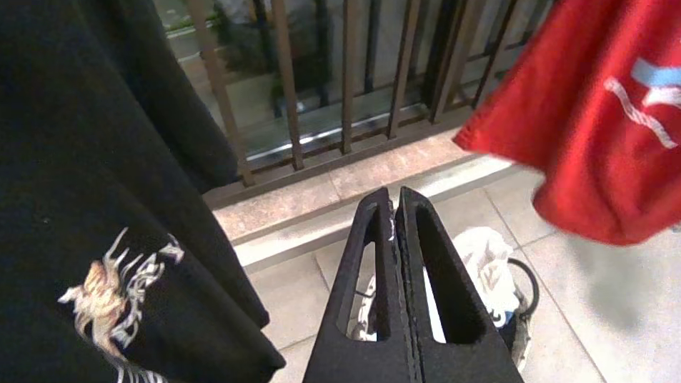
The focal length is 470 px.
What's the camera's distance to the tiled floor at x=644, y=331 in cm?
Approximately 127 centimetres.
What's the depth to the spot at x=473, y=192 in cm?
Approximately 145 centimetres.
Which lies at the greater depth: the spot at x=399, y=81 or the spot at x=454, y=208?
The spot at x=454, y=208.
